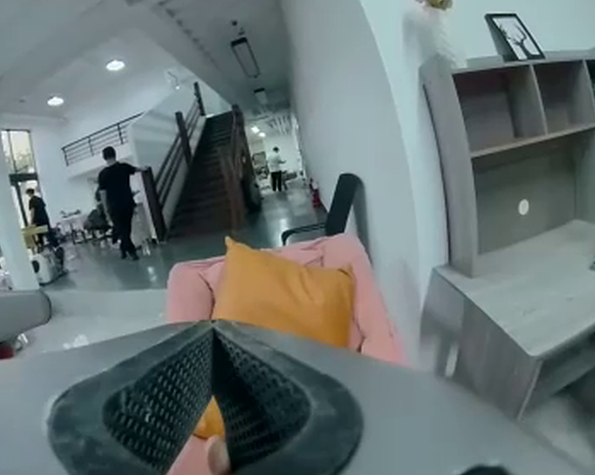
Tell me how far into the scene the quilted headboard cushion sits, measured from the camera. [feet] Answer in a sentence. No quilted headboard cushion in view, so I can't say.
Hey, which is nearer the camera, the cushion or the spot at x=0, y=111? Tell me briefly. the cushion
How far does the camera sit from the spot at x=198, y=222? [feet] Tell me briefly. 13.3 ft, roughly.
